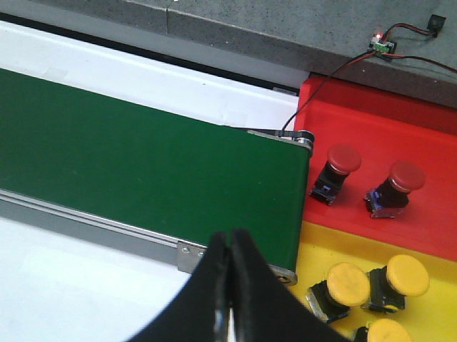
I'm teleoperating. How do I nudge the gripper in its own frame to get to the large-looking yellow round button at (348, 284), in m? Shift 0.101m to the right, 0.134m down and 0.151m forward.
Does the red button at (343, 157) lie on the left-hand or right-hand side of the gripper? For the red button at (343, 157), it's right.
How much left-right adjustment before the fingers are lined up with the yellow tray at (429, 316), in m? 0.209m to the right or so.
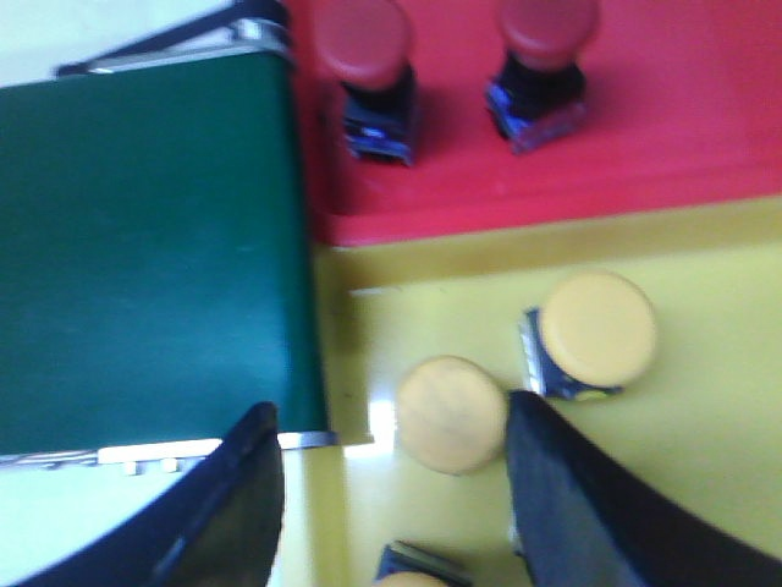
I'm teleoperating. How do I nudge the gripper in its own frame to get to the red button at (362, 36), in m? Shift 0.014m to the left, 0.077m up and 0.152m forward.
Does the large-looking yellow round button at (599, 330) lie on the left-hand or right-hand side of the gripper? For the large-looking yellow round button at (599, 330), it's right.
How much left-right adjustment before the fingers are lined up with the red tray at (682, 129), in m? 0.139m to the right or so.
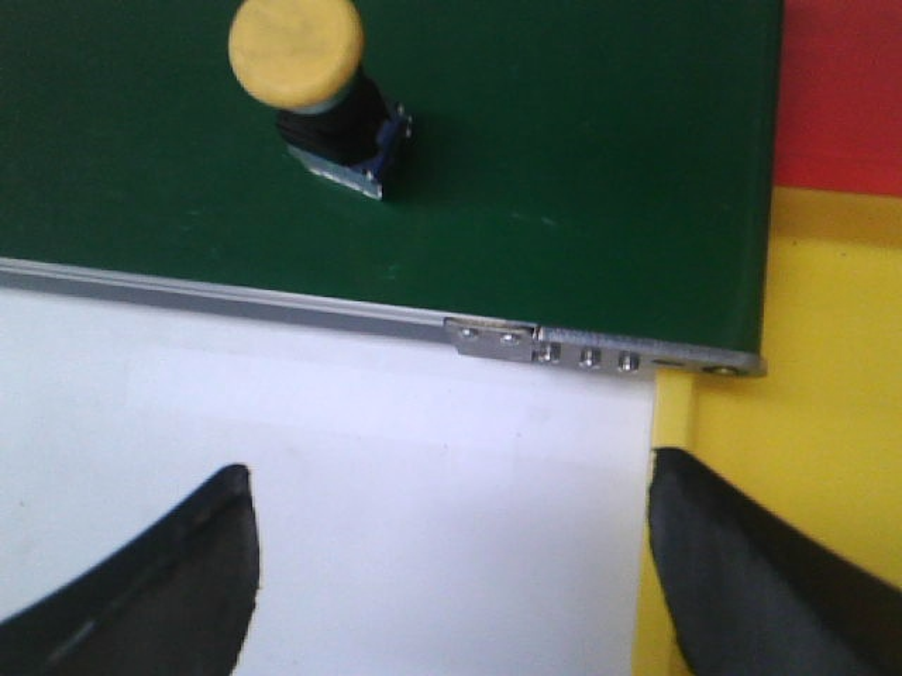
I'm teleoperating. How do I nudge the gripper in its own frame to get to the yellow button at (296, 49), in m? Shift 0.044m to the left, 0.073m up and 0.105m forward.
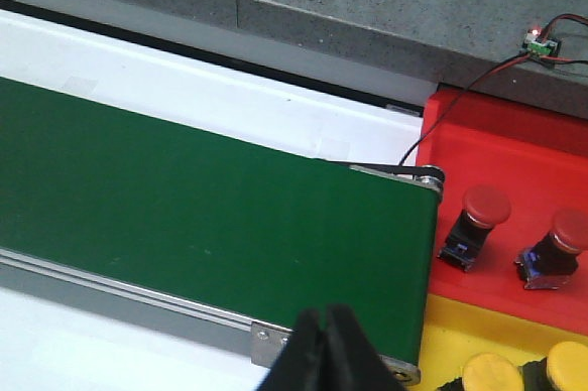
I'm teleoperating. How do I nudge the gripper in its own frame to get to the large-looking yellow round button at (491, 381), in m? Shift 0.101m to the right, 0.134m down and 0.152m forward.
